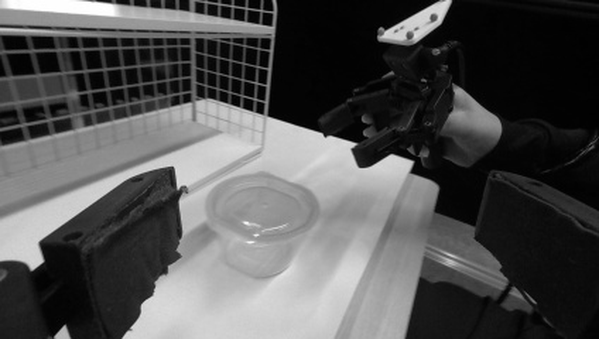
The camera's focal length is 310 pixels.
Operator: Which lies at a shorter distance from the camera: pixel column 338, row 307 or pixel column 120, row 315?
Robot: pixel column 120, row 315
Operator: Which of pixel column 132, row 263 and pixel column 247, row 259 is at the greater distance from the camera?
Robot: pixel column 247, row 259
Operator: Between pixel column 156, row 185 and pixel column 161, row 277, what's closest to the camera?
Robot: pixel column 156, row 185
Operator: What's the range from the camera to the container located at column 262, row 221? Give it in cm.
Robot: 27.2
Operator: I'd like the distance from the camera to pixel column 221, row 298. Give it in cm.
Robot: 25.9
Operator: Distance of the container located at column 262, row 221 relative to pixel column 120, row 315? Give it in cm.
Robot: 20.8
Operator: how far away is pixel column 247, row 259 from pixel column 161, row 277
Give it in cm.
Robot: 7.8
